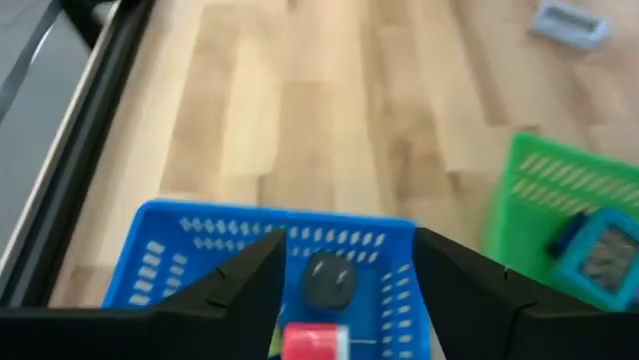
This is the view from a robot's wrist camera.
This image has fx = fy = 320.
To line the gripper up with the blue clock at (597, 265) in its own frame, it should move 15.0 centimetres to the right and 5.3 centimetres down.
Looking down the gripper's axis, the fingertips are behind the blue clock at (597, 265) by 6.3 centimetres.
